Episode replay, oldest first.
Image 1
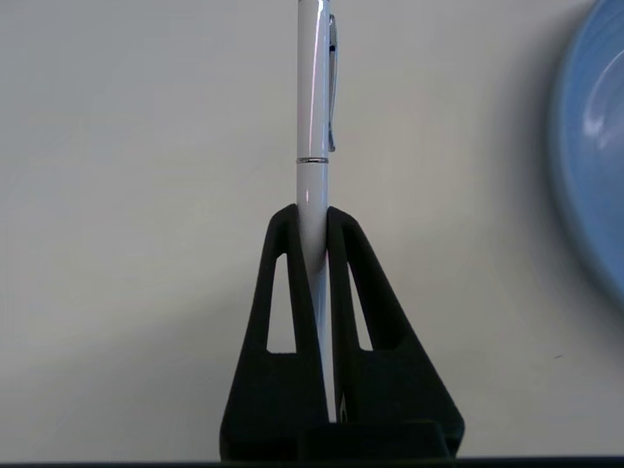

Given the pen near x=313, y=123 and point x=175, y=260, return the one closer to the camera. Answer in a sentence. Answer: Pretty sure it's the pen near x=313, y=123.
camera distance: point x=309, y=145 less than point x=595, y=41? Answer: yep
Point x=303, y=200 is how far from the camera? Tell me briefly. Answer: 4.7 in or so.
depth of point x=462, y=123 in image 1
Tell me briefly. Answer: Somewhere near 8.0 in.
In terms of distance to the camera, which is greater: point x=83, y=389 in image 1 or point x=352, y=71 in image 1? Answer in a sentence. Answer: The more distant is point x=352, y=71 in image 1.
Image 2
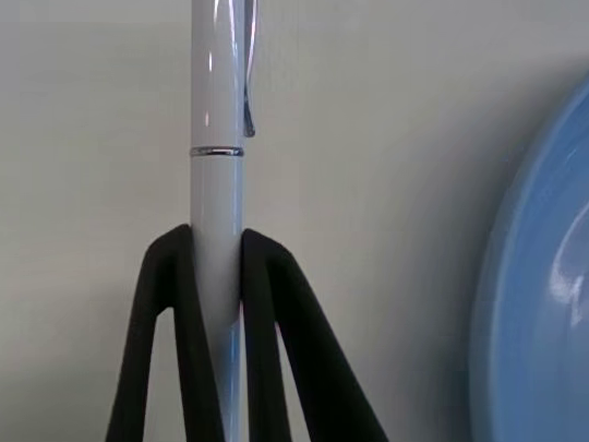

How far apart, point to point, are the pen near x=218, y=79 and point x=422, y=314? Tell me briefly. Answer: 3.4 in
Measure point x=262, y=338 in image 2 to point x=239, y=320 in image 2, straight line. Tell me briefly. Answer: Approximately 0.8 in.
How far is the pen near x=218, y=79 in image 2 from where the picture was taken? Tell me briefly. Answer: Roughly 4.7 in.
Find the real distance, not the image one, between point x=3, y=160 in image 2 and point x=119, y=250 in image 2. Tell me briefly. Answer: Estimated: 1.3 in.
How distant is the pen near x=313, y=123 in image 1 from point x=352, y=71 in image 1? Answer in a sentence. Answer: It comes to 3.7 in.
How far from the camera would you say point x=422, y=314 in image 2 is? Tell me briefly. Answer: About 7.0 in from the camera.
